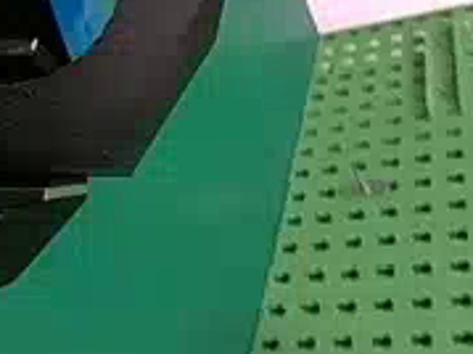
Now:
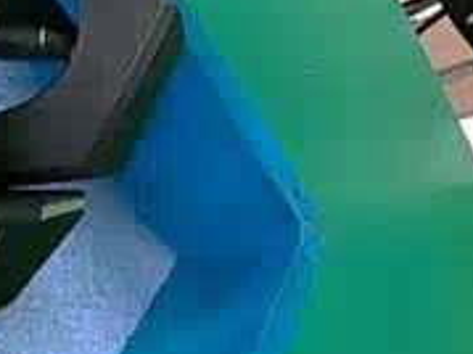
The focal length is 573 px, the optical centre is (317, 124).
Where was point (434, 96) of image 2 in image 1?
out of view
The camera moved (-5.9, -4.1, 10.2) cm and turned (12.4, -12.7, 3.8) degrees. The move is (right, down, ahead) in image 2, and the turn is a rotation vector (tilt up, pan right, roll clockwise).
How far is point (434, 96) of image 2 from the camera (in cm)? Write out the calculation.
Same point in image 1: out of view, so can't triangulate
Depth: about 98.7 cm
